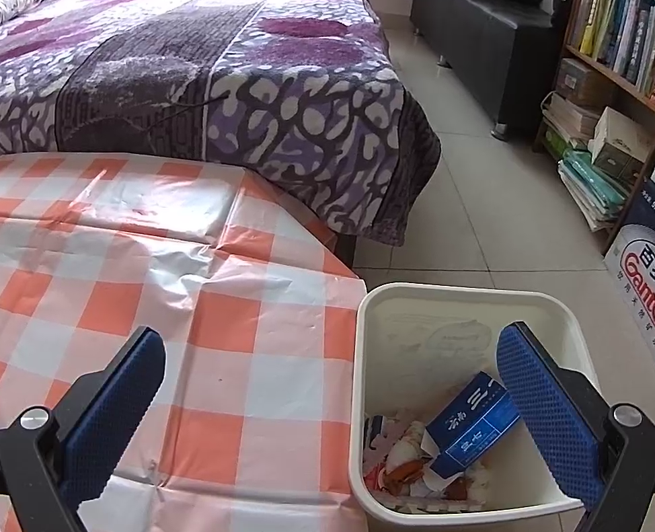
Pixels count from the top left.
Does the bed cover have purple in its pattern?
Yes, the bed cover has purple in its pattern.
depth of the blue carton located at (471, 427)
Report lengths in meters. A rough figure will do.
Approximately 0.42 metres.
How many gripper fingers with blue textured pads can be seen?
Two fingers
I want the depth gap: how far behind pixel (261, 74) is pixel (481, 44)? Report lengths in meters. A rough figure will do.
It's 0.64 metres farther away.
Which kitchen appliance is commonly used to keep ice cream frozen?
A freezer
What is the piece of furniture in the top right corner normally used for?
It is normally used for storing and displaying books and other items.
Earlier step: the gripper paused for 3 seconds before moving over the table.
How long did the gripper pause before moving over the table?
3 seconds
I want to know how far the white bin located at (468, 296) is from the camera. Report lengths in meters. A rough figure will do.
0.38 metres.
